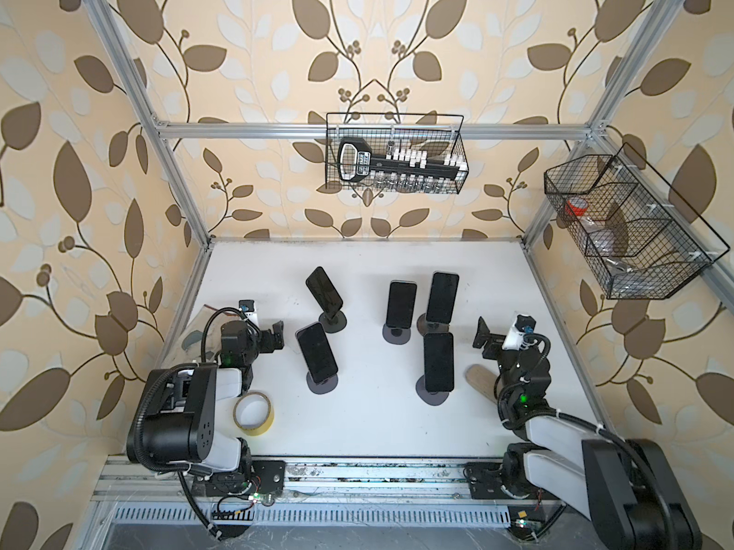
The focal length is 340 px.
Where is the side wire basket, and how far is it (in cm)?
(641, 241), 74.0 cm
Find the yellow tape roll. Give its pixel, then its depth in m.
(253, 412), 0.855 m
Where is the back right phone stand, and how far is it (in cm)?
(425, 326), 99.2 cm
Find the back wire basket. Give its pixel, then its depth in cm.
(410, 153), 82.5 cm
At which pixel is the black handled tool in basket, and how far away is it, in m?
(357, 162), 0.858 m
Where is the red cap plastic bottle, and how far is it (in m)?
(574, 205), 0.881 m
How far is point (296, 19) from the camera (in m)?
0.754
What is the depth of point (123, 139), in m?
0.841
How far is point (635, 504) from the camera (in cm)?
41.4
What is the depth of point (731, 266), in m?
0.607
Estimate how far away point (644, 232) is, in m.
0.736
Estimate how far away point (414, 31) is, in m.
0.768
